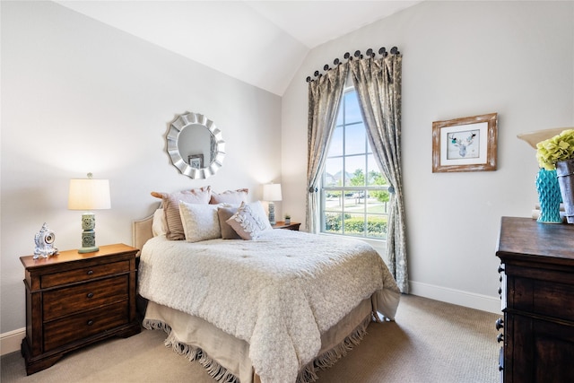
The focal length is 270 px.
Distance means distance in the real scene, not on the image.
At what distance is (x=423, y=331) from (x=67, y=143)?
11.4ft

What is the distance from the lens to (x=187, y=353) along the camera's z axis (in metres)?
1.98

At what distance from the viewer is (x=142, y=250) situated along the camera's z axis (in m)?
2.54

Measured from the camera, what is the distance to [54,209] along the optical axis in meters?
2.26

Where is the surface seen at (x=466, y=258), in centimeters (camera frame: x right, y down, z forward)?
(189, 71, 281)

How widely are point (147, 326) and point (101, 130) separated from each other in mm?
1853

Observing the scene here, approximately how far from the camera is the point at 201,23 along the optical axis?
299 centimetres

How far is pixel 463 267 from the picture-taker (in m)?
2.83

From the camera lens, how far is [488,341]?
2.12 m

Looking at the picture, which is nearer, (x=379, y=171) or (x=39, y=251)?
(x=39, y=251)

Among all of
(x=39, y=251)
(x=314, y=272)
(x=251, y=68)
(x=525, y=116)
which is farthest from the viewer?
(x=251, y=68)

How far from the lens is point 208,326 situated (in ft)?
6.12

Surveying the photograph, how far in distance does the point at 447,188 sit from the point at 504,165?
53cm

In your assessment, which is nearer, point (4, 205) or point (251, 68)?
point (4, 205)

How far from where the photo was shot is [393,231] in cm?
321

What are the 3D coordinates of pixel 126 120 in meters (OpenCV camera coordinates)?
(-1.61, -0.71, 2.70)

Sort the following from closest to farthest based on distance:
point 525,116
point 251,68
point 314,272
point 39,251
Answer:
point 314,272
point 39,251
point 525,116
point 251,68

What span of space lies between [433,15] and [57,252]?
4287 mm

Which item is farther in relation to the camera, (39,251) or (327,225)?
(327,225)

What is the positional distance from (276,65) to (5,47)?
9.44 feet

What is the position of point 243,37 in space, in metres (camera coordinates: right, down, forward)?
(-0.55, -1.94, 3.38)

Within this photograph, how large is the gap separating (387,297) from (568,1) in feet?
9.78

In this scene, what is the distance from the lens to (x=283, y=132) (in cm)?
444
